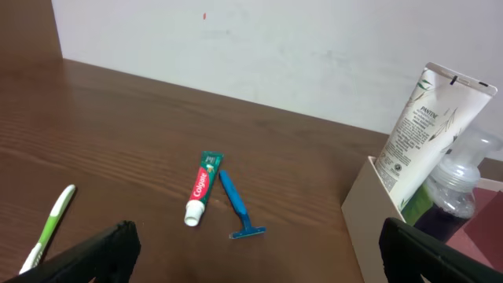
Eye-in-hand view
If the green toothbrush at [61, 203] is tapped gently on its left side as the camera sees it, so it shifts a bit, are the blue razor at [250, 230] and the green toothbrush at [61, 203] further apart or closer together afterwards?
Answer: Closer together.
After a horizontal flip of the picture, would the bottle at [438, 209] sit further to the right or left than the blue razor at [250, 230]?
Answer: Left.
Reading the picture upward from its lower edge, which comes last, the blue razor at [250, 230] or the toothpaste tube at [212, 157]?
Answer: The toothpaste tube.
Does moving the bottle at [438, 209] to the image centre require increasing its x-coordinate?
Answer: No.
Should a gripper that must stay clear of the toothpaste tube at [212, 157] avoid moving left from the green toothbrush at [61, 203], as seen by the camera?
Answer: No.
